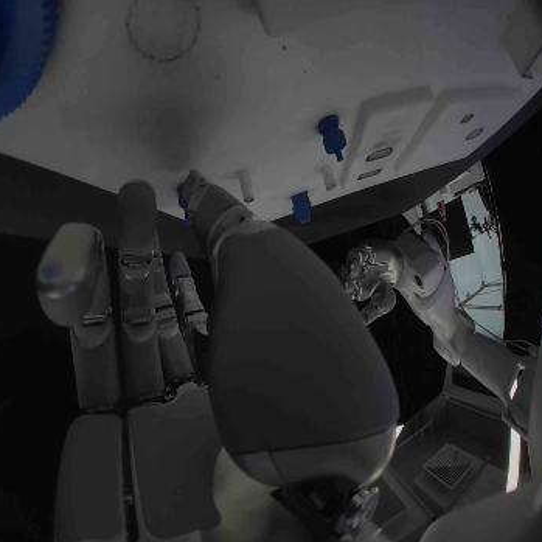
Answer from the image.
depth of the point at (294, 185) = 0.200 m
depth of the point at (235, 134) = 0.103 m
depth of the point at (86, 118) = 0.052 m
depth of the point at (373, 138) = 0.133 m
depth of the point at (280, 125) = 0.108 m
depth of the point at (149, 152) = 0.089 m
